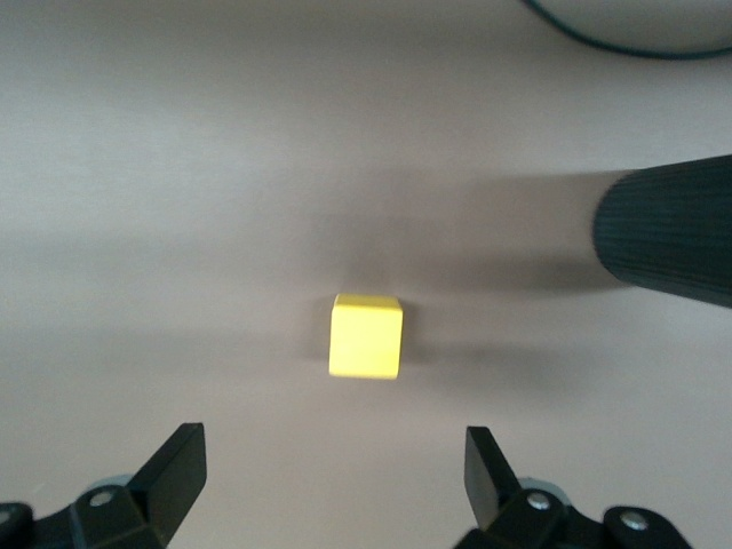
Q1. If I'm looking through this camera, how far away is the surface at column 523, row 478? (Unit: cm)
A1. 37.7 cm

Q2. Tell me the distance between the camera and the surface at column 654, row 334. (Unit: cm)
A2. 37.3 cm

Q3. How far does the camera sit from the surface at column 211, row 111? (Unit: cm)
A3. 33.6 cm

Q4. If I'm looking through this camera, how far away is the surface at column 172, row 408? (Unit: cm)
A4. 37.0 cm

